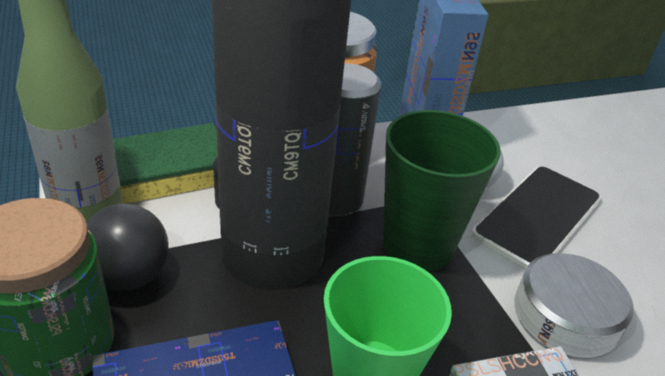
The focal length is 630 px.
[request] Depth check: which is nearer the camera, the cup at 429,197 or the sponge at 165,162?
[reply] The cup.
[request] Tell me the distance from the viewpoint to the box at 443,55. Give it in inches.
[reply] 22.8 inches.
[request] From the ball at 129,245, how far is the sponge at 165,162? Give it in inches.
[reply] 5.6 inches.
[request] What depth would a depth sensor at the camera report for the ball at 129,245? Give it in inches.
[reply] 17.9 inches.
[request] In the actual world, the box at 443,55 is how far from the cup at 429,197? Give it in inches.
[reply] 6.7 inches.
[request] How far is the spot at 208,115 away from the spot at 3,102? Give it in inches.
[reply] 24.2 inches.
